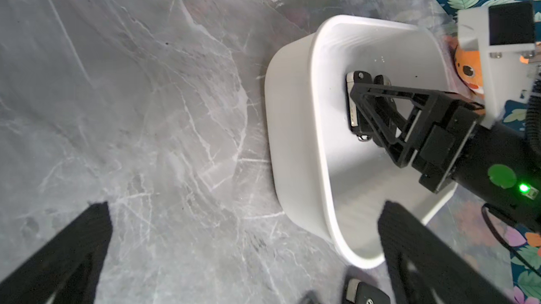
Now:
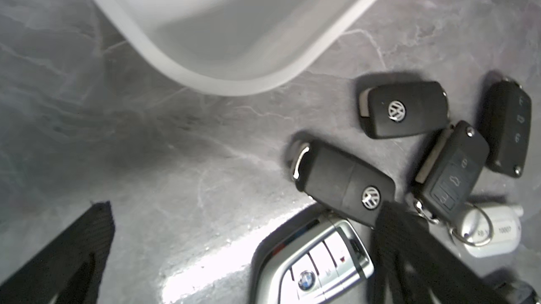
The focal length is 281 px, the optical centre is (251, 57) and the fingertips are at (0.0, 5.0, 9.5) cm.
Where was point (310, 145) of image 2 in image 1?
out of view
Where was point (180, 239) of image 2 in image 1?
out of view
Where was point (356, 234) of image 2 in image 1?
out of view
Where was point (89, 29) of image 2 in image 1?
[238, 138]
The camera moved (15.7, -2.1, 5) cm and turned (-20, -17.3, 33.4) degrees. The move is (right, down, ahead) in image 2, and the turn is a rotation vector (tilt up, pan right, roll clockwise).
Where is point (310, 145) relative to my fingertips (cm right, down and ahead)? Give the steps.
Same point in image 1: out of view, so can't triangulate
Estimated depth ≈ 17.7 cm
Right of the camera ≈ 3.7 cm
Down from the camera ≈ 5.2 cm
From the fingertips = (right, down, depth) − fingertips = (3.7, 5.2, 17.7) − (0.0, 5.0, 9.5) = (3.7, 0.2, 8.2) cm
Between the fingers? no
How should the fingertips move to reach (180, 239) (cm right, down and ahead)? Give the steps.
Same point in image 1: out of view, so can't triangulate
Estimated depth ≈ 16.0 cm
Right of the camera ≈ -4.0 cm
Down from the camera ≈ 9.7 cm
From the fingertips = (right, down, depth) − fingertips = (-4.0, 9.7, 16.0) − (0.0, 5.0, 9.5) = (-4.0, 4.7, 6.5) cm
Between the fingers? no
